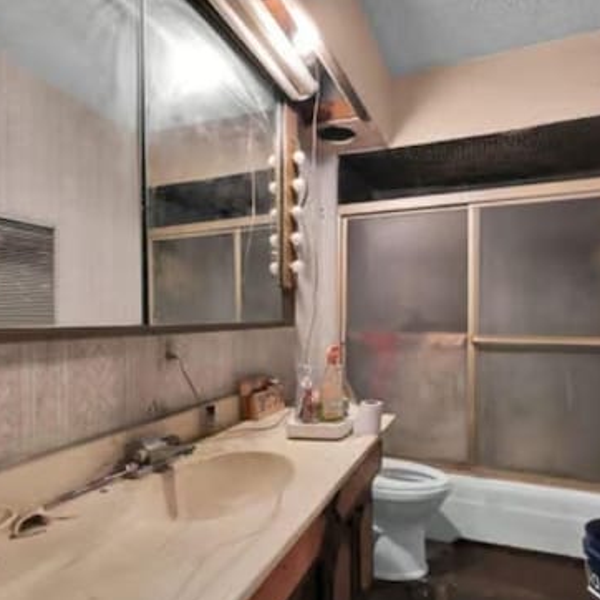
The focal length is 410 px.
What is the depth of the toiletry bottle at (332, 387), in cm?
139.4
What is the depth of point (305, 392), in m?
1.42
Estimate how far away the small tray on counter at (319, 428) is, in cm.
129.5
